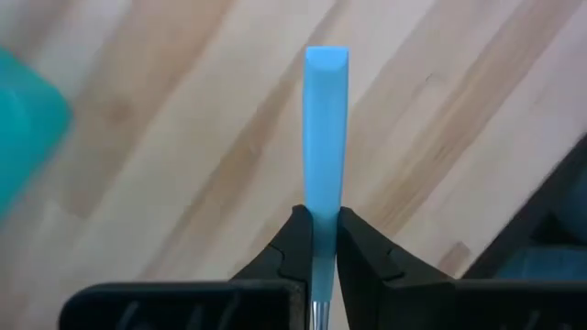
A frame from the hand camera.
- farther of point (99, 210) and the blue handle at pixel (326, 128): point (99, 210)
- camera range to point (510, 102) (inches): 7.6
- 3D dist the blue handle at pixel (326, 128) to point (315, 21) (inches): 4.1
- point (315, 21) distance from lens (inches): 6.7
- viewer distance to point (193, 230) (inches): 7.4
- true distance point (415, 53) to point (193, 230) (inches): 6.9
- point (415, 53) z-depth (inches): 7.1
